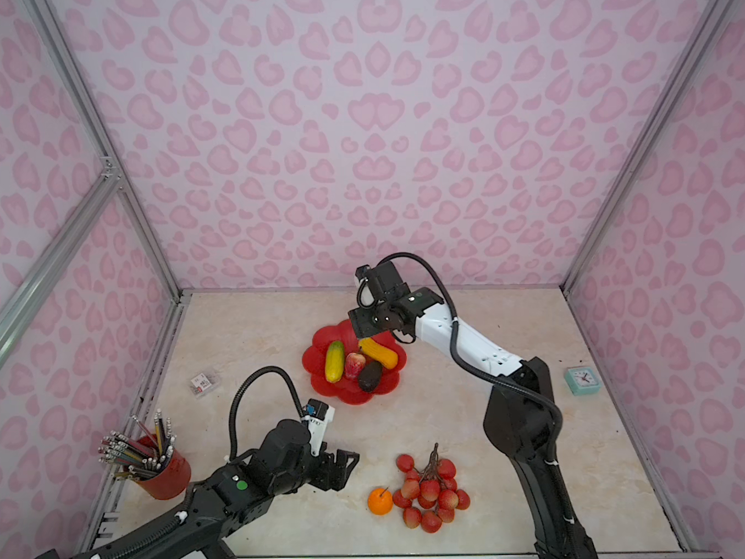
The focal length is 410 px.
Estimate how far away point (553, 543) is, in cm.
64.5
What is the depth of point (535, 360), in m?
0.598
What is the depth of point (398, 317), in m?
0.708
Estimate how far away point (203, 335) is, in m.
1.136
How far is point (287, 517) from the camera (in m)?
0.833
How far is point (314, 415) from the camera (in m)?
0.715
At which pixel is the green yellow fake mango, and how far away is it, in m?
(334, 358), 1.018 m
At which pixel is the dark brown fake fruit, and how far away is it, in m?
(370, 374), 0.992 m
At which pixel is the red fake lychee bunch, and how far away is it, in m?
(429, 496), 0.796 m
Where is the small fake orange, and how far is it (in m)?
(380, 501), 0.810 m
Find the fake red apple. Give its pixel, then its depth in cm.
(353, 362), 101.4 cm
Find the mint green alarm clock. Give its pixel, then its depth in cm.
(581, 381), 100.1 cm
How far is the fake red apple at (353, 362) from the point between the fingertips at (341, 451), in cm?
26.1
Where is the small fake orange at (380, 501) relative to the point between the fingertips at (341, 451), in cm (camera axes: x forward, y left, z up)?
0.3, -7.7, -10.0
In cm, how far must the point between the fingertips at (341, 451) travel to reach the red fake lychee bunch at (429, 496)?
19.0
